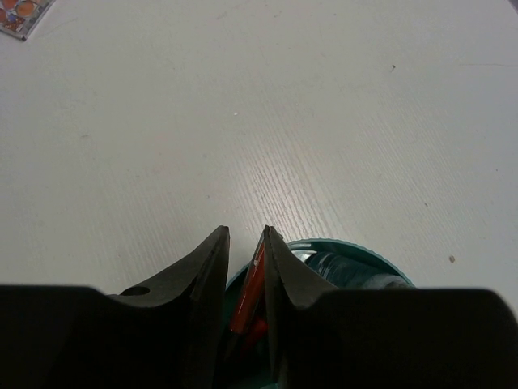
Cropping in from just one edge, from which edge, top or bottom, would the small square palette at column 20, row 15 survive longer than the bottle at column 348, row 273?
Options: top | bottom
bottom
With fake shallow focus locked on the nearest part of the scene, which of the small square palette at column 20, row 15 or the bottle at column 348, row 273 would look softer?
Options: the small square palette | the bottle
the small square palette
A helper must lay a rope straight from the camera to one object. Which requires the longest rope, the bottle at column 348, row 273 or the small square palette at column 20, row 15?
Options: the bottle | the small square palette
the small square palette
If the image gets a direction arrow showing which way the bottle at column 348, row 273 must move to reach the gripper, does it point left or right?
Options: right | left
left
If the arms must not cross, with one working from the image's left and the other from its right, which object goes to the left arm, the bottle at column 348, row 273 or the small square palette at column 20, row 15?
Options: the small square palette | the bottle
the small square palette
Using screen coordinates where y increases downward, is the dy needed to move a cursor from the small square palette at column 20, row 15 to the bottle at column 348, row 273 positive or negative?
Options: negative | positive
positive
